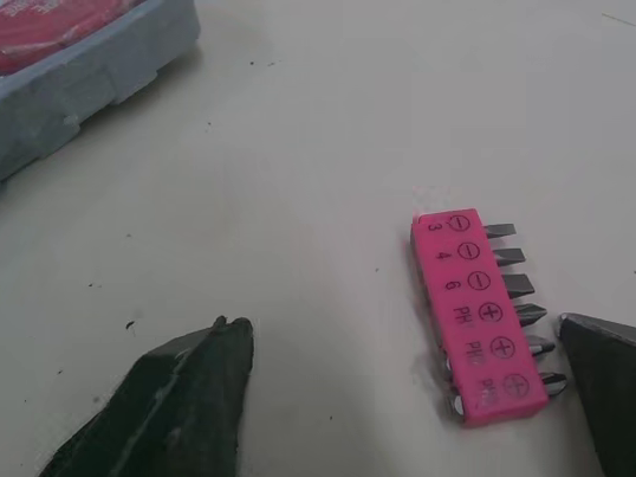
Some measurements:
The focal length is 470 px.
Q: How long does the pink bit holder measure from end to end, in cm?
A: 4.6 centimeters
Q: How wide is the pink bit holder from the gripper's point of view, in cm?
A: 1.6 centimeters
